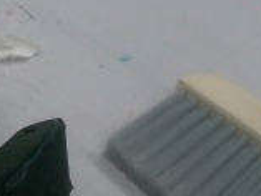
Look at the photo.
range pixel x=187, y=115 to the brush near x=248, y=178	5.2cm
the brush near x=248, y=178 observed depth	18.2cm
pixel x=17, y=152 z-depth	8.1cm
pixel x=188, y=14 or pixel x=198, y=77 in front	pixel x=198, y=77
